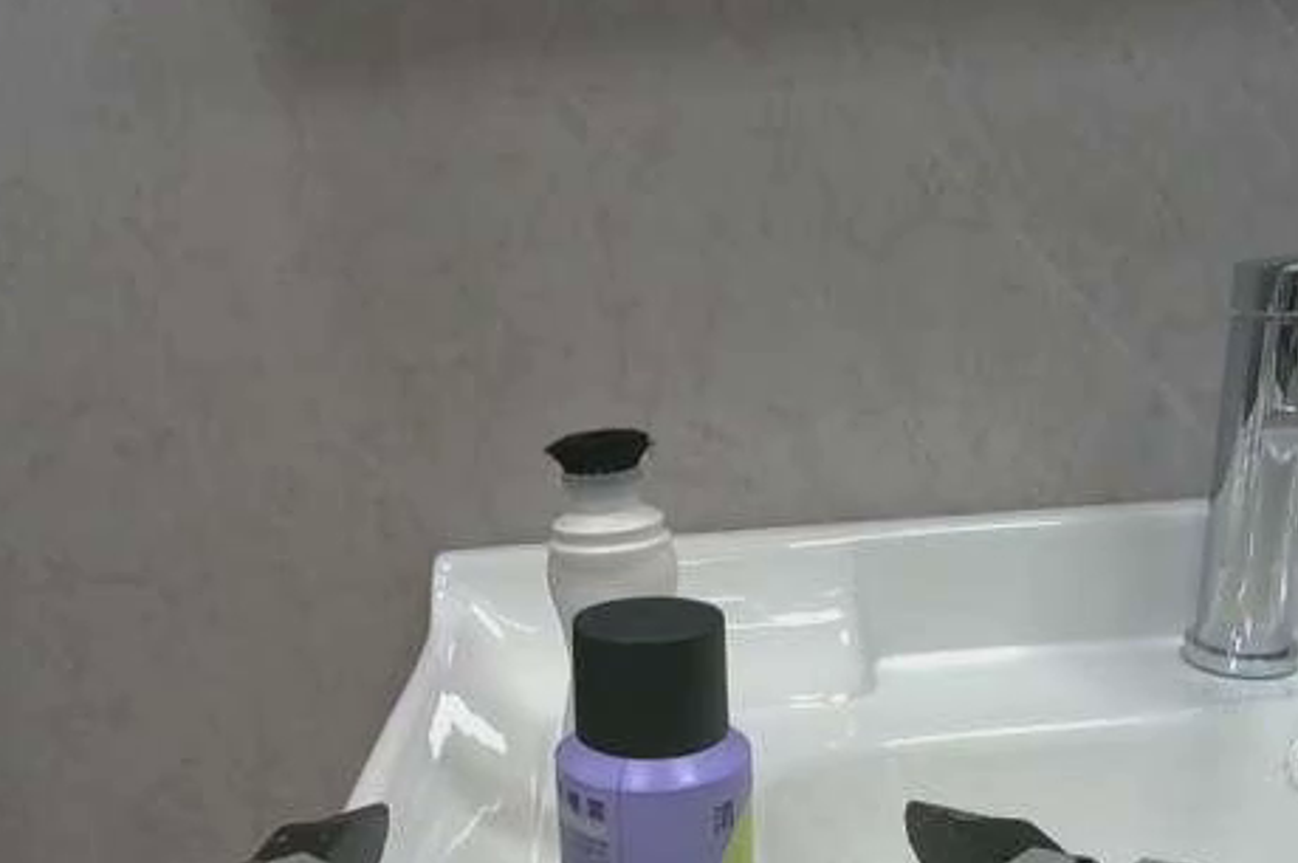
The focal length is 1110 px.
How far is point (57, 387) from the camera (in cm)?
56.5
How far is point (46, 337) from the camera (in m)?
0.560
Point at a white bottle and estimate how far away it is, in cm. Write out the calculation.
Pixel: (605, 551)
Opposite edges: (551, 537), (661, 512)
Apparent size = sqrt((661 - 551)^2 + (537 - 512)^2) = 113 px
Actual size ≈ 3.6 cm
Distance = focal length * actual size / apparent size = 1110 * 3.6 / 113 = 35.4 cm
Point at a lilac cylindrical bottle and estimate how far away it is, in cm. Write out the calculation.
Pixel: (653, 762)
Opposite edges: (557, 760), (751, 760)
Apparent size = 751 - 557 = 194 px
Actual size ≈ 4.2 cm
Distance = focal length * actual size / apparent size = 1110 * 4.2 / 194 = 24.0 cm
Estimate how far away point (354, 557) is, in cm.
58.6
